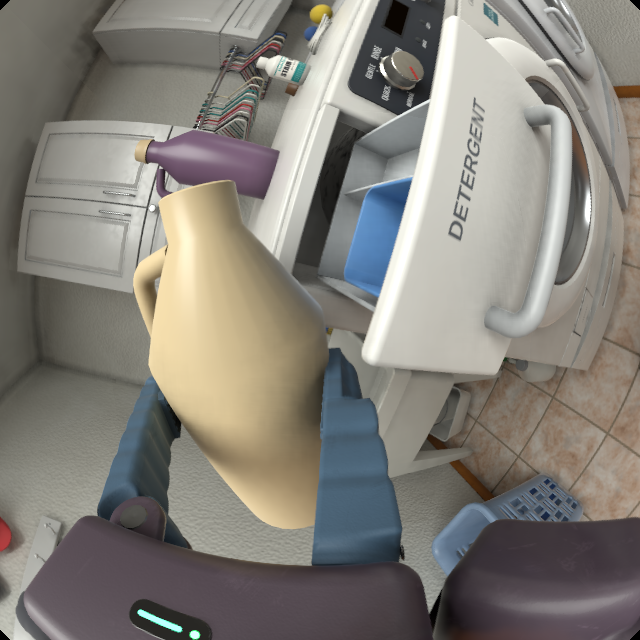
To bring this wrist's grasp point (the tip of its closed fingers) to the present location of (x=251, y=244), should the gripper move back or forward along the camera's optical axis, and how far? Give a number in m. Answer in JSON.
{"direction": "back", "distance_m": 0.060}

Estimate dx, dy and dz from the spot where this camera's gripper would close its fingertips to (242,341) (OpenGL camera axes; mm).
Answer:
(-40, 27, 76)

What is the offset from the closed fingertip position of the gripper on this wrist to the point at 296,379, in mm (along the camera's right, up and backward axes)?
(-18, 8, 61)

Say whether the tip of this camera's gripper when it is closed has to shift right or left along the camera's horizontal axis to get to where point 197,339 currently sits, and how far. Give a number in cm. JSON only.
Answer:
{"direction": "left", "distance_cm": 6.1}

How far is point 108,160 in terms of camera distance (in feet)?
1.977

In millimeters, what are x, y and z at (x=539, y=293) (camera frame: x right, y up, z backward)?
(93, 11, -87)

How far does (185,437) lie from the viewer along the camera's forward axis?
0.980 metres

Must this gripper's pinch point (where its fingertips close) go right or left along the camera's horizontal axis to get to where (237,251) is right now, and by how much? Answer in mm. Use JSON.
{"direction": "left", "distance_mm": 46}

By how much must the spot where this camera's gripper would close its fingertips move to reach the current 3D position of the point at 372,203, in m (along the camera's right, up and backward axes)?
(0.036, 0.131, -0.010)

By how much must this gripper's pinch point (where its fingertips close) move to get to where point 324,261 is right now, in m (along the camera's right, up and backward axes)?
(-0.001, 0.103, -0.107)

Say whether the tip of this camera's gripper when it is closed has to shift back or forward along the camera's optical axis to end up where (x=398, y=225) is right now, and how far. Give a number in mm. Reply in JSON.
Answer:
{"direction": "forward", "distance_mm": 23}

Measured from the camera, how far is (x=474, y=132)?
8.1cm

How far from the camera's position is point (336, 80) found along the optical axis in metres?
0.191

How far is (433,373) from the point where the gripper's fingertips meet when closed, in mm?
760

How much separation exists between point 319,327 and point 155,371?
9.2cm

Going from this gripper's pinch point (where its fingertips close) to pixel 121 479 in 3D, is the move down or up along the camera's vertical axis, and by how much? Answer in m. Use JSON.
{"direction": "down", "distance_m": 0.024}

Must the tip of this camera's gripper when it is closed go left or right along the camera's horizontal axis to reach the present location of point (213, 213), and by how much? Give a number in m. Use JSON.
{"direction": "left", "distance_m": 0.057}

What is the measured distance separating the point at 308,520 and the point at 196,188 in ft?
0.841

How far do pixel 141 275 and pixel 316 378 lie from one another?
0.461 feet

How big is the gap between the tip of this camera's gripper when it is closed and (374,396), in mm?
1196
